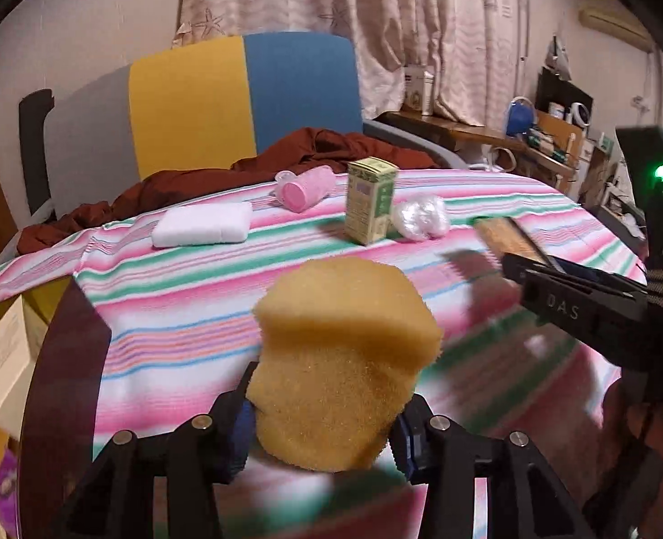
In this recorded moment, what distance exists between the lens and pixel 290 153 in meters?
0.48

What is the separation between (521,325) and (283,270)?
193mm

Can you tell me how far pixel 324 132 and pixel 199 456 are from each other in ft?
1.96

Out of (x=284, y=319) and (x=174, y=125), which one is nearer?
(x=284, y=319)

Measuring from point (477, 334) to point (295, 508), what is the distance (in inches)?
6.08

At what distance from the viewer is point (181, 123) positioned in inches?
25.86

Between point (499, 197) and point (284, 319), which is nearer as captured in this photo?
point (284, 319)

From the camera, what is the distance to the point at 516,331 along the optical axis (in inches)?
6.69

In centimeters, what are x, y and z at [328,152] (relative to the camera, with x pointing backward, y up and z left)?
(-54.9, 24.7, 0.5)

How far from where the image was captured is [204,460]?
0.06 meters

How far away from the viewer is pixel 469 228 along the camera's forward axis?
0.29 metres

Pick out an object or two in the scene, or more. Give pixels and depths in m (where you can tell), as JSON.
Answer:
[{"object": "clear plastic wad", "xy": [423, 217]}, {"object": "cardboard box", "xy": [10, 364]}, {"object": "green box", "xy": [371, 201], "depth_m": 0.220}, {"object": "striped tablecloth", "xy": [163, 305], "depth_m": 0.176}, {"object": "pink roller", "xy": [303, 190], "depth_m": 0.281}, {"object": "packet", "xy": [507, 242], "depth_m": 0.185}]

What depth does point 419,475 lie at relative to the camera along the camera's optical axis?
0.196ft

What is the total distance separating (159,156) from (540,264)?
90.7 centimetres

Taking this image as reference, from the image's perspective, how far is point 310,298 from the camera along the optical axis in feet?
0.30

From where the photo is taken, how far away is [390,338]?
3.12 inches

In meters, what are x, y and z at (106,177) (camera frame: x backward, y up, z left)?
(-0.624, 0.313, 0.697)

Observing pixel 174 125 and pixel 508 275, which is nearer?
pixel 508 275
